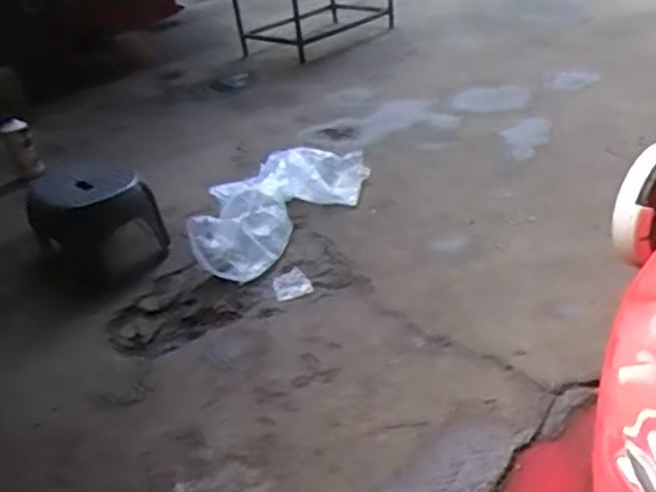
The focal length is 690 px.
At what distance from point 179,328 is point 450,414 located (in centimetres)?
61.9

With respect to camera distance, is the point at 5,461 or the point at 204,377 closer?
the point at 5,461

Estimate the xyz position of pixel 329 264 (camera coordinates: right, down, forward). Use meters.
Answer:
(0.004, 0.044, 1.629)

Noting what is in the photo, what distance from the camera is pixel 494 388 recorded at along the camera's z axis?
1200 millimetres

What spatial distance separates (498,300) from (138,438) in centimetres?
75.1

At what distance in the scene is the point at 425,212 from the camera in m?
1.745

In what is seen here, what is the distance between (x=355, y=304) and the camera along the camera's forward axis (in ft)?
4.843

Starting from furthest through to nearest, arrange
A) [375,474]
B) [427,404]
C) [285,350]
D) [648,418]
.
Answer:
[285,350], [427,404], [375,474], [648,418]

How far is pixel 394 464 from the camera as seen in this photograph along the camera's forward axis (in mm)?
1086

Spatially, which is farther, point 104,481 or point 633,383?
point 104,481

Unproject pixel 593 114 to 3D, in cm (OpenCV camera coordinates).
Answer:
(89.7, -44.4, 232.7)

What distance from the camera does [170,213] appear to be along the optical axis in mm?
1986

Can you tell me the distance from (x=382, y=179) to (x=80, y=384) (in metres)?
1.028

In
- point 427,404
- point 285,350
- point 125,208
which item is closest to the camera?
point 427,404

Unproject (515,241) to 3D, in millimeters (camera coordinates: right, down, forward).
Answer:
(437, -10, 1605)

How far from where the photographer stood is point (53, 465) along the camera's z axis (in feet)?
3.680

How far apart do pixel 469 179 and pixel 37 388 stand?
46.14 inches

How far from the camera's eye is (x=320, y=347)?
1379 millimetres

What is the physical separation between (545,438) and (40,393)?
3.192 ft

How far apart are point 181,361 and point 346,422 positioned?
0.366 metres

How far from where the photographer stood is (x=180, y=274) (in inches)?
64.38

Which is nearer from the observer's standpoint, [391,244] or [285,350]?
[285,350]

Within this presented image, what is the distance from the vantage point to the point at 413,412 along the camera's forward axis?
3.874 ft
